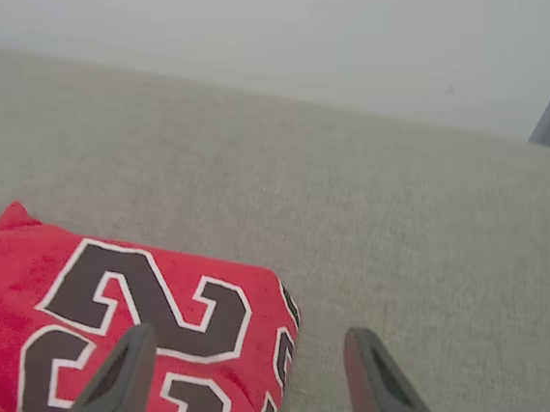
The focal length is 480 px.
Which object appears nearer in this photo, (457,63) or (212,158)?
(212,158)

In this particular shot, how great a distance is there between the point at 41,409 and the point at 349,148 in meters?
0.290

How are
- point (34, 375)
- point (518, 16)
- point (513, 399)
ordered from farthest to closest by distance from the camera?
1. point (518, 16)
2. point (513, 399)
3. point (34, 375)

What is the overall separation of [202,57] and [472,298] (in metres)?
0.422

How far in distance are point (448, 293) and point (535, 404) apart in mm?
69

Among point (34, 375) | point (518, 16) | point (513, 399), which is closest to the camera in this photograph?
point (34, 375)

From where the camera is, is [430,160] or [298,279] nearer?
[298,279]

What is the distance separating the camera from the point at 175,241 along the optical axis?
0.917 ft

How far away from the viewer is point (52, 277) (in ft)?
0.622

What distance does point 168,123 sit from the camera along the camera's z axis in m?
0.391

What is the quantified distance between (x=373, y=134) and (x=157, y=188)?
184mm

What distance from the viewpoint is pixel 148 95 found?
430mm

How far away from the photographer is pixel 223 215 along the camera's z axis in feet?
0.996

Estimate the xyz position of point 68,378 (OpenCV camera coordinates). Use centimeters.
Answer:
(-7.3, 6.1, 15.9)

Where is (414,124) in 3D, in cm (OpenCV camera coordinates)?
(11.6, -6.7, 41.9)

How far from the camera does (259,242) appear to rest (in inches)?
11.31

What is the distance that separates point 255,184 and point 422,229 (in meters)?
0.113

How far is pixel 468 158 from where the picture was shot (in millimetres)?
381

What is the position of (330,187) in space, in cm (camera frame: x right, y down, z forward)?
(3.8, -1.2, 33.7)

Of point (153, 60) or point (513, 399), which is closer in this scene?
point (513, 399)

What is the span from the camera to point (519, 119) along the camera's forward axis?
554mm

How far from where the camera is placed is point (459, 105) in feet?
1.819

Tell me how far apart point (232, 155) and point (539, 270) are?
0.214 metres
